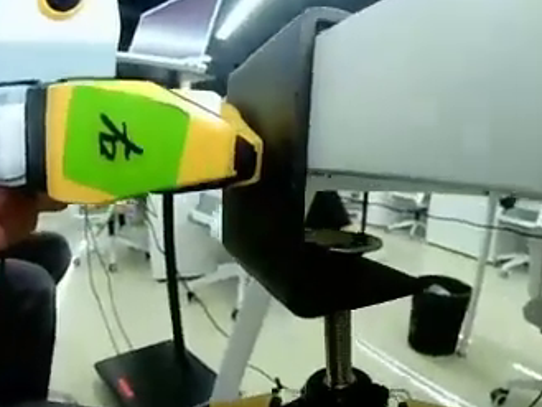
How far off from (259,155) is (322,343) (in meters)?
1.447

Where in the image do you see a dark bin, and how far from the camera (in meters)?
(439, 312), 1.224 meters

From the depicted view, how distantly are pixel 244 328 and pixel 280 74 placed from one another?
72.7cm

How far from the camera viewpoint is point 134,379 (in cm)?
93.4

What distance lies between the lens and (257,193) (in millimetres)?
75

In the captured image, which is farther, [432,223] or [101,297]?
[432,223]

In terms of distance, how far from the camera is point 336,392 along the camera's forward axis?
0.091 meters

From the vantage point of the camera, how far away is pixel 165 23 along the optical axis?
2.578 ft

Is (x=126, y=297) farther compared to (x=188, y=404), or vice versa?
(x=126, y=297)

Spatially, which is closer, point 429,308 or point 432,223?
point 429,308

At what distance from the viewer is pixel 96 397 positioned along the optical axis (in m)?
0.926

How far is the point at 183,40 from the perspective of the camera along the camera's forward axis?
73.4 cm

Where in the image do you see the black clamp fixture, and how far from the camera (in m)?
[274, 190], 0.067 m

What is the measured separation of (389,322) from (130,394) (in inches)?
48.84

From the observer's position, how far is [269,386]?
1069 millimetres

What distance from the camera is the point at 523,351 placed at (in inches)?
44.60

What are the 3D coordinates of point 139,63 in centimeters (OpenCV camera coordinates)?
(-26.2, -26.5, 59.5)

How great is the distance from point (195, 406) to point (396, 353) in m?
0.851

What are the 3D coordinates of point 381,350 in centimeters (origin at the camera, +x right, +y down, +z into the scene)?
(44.1, 61.0, 129.7)
